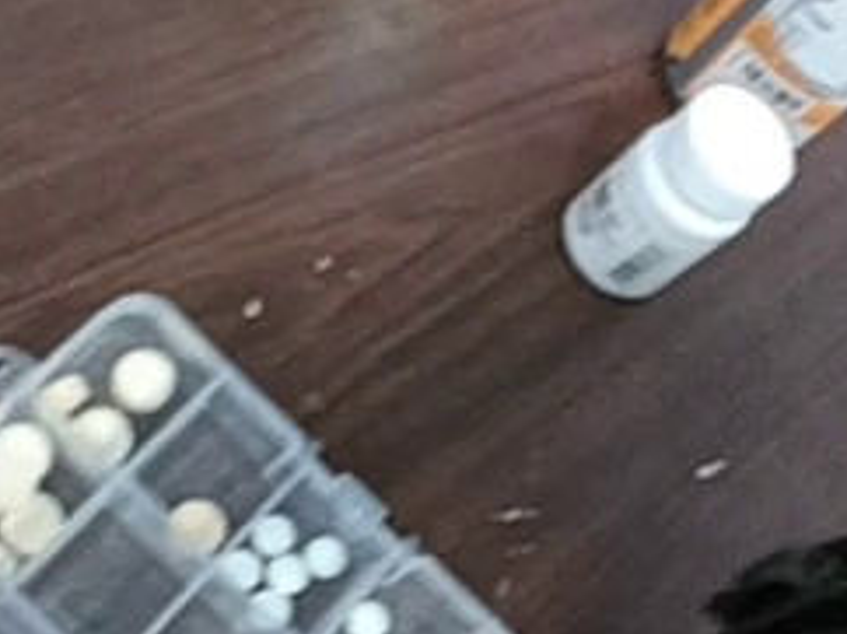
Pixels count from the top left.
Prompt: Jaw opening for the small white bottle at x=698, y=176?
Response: approximately 3.2 cm

